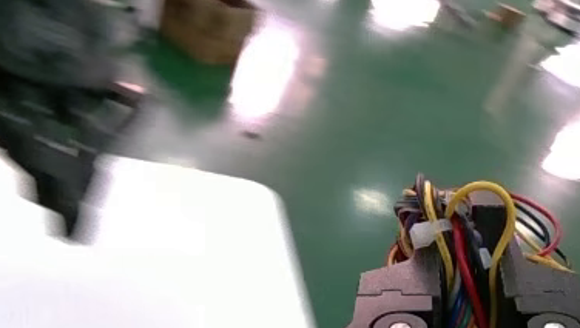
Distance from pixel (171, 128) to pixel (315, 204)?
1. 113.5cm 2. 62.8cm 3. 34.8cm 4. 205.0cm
2
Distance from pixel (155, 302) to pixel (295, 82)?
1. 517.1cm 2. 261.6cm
2
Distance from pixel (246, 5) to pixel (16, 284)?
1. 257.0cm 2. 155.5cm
1
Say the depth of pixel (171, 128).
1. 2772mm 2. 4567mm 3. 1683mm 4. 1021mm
1
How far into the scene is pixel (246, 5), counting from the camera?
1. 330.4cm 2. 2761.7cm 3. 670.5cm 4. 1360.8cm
1
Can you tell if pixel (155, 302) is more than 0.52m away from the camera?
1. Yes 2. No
1
